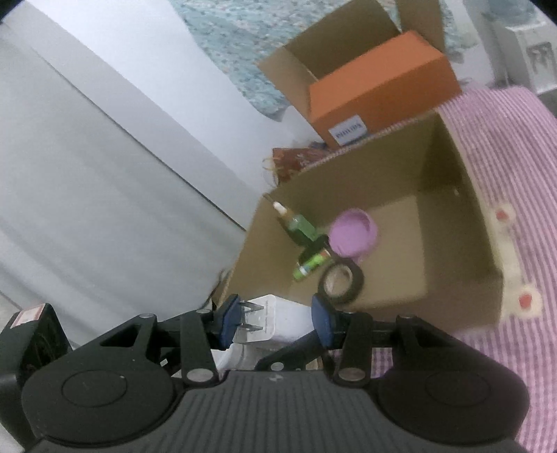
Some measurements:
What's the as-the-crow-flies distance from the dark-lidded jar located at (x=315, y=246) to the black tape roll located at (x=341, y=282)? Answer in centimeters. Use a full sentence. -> From the dark-lidded jar located at (x=315, y=246) to the black tape roll located at (x=341, y=282) it is 8.4cm.
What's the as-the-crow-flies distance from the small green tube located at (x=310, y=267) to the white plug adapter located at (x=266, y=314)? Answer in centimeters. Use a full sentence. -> From the small green tube located at (x=310, y=267) to the white plug adapter located at (x=266, y=314) it is 25.9cm.
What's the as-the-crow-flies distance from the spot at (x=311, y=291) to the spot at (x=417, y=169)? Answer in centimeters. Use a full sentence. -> From the spot at (x=311, y=291) to the spot at (x=417, y=169) it is 22.7cm.
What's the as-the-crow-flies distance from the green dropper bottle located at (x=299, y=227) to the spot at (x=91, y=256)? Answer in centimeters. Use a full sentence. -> From the green dropper bottle located at (x=299, y=227) to the spot at (x=91, y=256) it is 94.4cm.
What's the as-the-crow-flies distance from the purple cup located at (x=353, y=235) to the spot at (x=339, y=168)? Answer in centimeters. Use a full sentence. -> From the purple cup located at (x=353, y=235) to the spot at (x=339, y=168) it is 9.6cm.
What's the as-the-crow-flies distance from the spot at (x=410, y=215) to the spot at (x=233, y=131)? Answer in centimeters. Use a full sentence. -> From the spot at (x=410, y=215) to the spot at (x=233, y=131) it is 104.1cm.
